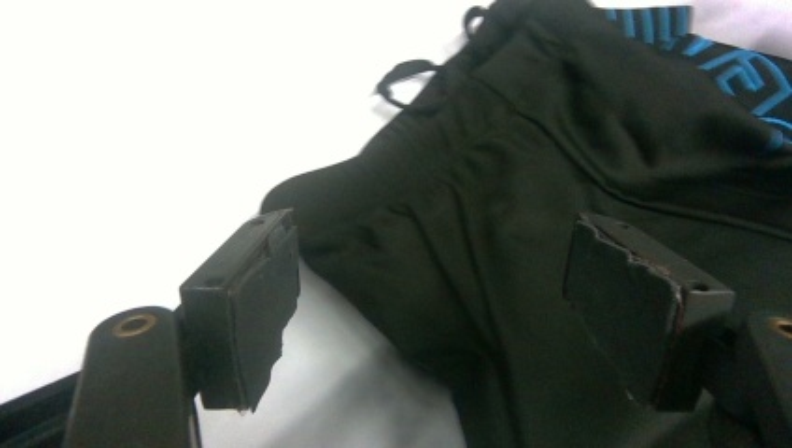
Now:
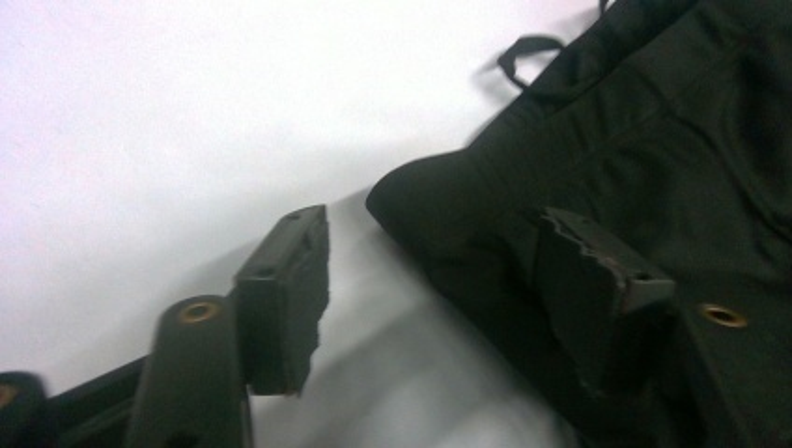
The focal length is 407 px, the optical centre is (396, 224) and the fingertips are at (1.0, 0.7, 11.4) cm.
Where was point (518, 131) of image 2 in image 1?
[394, 141]
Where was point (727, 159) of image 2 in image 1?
[564, 141]
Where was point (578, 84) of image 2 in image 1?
[445, 96]
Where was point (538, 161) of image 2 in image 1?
[410, 163]
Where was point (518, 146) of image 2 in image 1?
[393, 152]
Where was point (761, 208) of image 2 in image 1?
[596, 176]
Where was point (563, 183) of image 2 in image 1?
[430, 178]
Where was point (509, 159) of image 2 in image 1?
[384, 164]
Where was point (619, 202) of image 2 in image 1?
[477, 188]
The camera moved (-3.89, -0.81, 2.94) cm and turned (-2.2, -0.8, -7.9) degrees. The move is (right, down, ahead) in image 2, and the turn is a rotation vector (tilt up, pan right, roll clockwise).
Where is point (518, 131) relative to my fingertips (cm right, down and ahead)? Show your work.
In image 1: (394, 141)
Lens distortion: small
Without the rotation = (394, 141) rotated by (2.2, 0.8, 7.9) degrees = (412, 126)
Shift in x = 412 - 518 = -106 px
Pixels from centre = 412 - 396 = 16 px
Depth = (focal length × move right - pixels from centre × move ahead) / shift = (407 × (-3.89) - 16 × 2.94) / (-106) = (-1583.23 - 47.04) / (-106) = -1630.27 / (-106) = 15.4 cm
Right of the camera = (x - centre x) × depth / focal length = (518 - 396) × 15.4 / 407 = 4.6 cm
Down from the camera = (y - centre y) × depth / focal length = (131 - 224) × 15.4 / 407 = -3.5 cm
Offset = (right, down, depth) - fingertips = (4.6, -3.5, 15.4) - (1.0, 0.7, 11.4) = (3.6, -4.2, 4.0) cm
Is that point where the fingertips would close? no
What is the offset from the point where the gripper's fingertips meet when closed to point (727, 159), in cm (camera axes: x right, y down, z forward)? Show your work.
In image 1: (564, 141)
Lens distortion: small
Without the rotation = (564, 141) rotated by (2.2, 0.8, 7.9) degrees = (583, 149)
Shift in x = 583 - 727 = -144 px
Pixels from centre = 583 - 396 = 187 px
Depth = (focal length × move right - pixels from centre × move ahead) / shift = (407 × (-3.89) - 187 × 2.94) / (-144) = (-1583.23 - 549.78) / (-144) = -2133.01 / (-144) = 14.8 cm
Right of the camera ≈ 12.2 cm
Down from the camera ≈ -2.4 cm
Offset = (right, down, depth) - fingertips = (12.2, -2.4, 14.8) - (1.0, 0.7, 11.4) = (11.2, -3.1, 3.4) cm
Is that point where the fingertips would close? no
